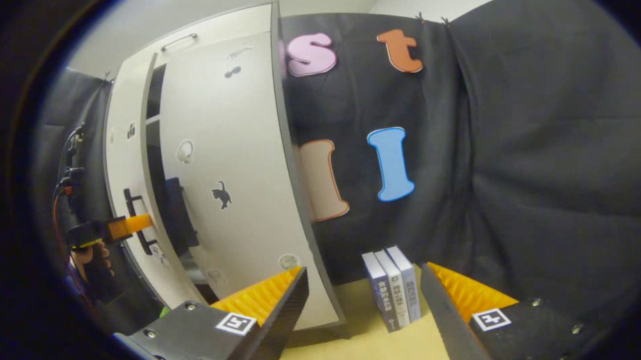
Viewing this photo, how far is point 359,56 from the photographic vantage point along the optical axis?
74.7 centimetres

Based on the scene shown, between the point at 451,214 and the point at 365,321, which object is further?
the point at 451,214

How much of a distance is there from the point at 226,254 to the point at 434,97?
0.93 m

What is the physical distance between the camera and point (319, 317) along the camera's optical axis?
42.6 centimetres

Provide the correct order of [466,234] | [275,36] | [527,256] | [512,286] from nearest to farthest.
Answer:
[275,36]
[527,256]
[512,286]
[466,234]

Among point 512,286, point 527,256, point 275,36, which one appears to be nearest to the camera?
point 275,36

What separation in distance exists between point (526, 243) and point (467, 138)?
0.55m

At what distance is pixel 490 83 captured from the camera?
57.8 centimetres

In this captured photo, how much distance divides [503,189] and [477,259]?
0.44m

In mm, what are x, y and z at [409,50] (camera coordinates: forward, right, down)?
(752, 370, -669)

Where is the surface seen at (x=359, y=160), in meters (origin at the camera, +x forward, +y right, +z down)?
(0.765, 0.139, -0.079)

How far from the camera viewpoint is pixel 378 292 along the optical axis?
42.2cm

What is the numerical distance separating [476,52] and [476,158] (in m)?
0.56

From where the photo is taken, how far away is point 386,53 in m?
0.75

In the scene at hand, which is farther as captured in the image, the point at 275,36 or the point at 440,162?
the point at 440,162

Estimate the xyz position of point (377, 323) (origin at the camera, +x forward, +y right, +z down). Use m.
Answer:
(0.505, 0.146, 0.500)

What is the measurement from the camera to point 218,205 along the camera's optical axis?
38.5cm

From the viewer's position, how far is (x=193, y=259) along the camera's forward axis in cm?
39.2

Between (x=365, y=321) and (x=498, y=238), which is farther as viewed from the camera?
(x=498, y=238)

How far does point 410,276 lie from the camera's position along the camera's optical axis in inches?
17.02

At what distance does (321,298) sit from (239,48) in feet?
2.17

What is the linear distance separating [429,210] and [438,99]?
525 mm

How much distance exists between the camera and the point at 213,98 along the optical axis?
0.38 meters
